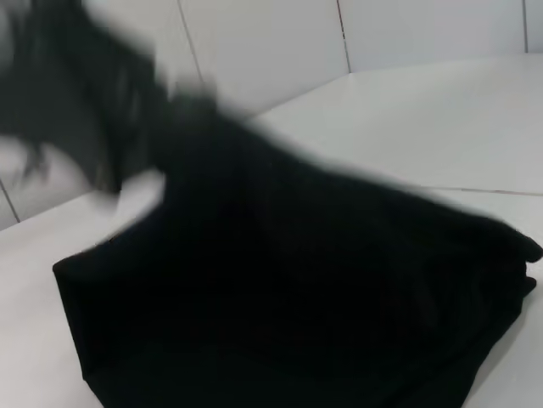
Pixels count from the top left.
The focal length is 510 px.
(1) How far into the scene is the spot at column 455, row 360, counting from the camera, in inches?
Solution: 10.5 inches.
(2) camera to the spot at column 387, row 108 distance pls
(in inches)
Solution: 32.5 inches.
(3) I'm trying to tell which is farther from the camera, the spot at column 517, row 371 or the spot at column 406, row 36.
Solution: The spot at column 406, row 36.
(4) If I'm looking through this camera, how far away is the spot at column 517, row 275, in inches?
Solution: 12.5 inches.
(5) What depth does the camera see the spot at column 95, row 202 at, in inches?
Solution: 29.1 inches.
